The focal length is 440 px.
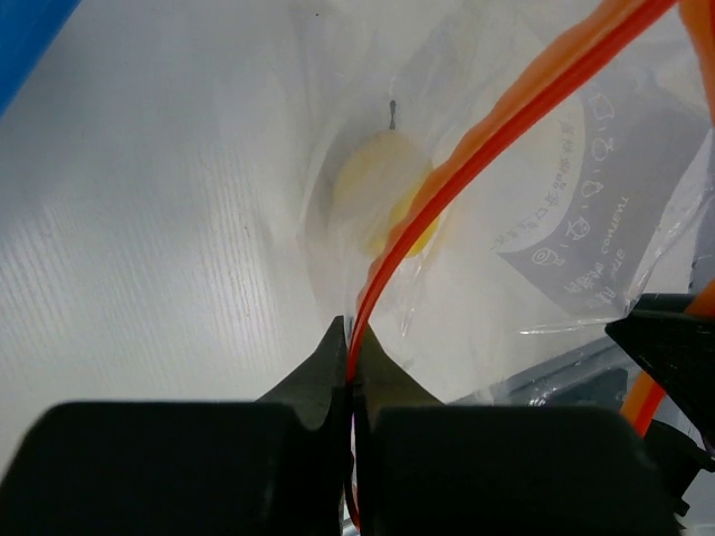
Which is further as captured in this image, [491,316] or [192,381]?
[491,316]

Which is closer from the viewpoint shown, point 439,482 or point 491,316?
point 439,482

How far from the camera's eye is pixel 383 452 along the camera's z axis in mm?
41

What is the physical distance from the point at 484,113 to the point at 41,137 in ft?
1.040

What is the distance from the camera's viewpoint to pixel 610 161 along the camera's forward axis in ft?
1.503

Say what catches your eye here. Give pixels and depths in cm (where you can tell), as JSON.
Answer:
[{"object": "zipper", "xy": [469, 168]}, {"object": "yellow food", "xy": [374, 179], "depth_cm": 34.0}]

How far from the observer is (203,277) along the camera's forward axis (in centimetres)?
30.1

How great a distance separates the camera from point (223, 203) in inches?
11.62

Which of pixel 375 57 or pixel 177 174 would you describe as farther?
pixel 375 57

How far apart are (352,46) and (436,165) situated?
0.113 meters

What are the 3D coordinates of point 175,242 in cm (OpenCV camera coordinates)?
(-12.2, -1.9, 28.8)

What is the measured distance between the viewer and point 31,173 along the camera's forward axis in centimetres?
24.5

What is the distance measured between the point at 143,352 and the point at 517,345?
35.9 centimetres

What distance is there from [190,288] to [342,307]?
0.119m

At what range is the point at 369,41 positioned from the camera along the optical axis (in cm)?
31.0

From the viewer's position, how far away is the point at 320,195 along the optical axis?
323 mm

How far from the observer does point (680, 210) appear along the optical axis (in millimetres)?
541

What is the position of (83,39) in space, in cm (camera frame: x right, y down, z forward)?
(-15.4, -13.0, 24.0)
